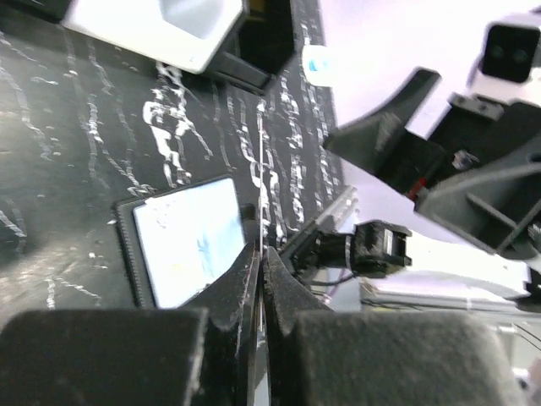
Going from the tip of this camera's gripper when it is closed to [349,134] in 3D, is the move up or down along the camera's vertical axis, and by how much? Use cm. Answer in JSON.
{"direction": "up", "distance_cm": 7.4}

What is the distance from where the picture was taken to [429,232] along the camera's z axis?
76.9 cm

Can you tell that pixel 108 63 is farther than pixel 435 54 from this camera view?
No

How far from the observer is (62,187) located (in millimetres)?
217

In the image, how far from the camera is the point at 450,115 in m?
0.28

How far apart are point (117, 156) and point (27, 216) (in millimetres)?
78

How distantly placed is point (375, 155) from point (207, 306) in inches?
9.64

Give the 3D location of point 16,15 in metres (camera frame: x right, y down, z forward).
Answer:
(-0.149, -0.114, 0.198)

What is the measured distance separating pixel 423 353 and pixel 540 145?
0.778 ft

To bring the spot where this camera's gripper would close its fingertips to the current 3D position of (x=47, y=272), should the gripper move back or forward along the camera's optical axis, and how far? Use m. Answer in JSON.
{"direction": "forward", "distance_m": 0.057}

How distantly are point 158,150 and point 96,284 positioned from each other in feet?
0.40

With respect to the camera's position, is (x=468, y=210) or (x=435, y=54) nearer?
(x=468, y=210)

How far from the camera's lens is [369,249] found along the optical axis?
0.50m

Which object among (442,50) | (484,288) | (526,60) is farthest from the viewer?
(442,50)

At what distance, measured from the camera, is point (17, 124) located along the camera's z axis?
19.5 cm

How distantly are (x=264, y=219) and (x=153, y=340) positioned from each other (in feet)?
1.36

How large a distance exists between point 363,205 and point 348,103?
25.0 centimetres

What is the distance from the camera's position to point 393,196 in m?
0.78

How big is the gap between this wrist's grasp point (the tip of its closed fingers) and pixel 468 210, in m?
0.14

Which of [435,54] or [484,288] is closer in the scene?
[484,288]

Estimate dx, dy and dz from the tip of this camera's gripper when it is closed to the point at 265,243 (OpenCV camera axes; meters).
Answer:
(0.004, 0.031, 0.292)

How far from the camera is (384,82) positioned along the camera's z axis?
699mm

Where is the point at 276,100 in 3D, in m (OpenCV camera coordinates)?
(0.018, -0.156, 0.491)

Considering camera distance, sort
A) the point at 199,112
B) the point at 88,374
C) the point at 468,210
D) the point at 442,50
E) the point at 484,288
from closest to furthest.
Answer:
the point at 88,374 < the point at 468,210 < the point at 199,112 < the point at 484,288 < the point at 442,50

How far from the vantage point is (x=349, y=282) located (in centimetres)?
74.9

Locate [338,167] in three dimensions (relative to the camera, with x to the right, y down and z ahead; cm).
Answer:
(16.6, -8.6, 74.1)

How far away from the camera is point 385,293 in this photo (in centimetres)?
82.3
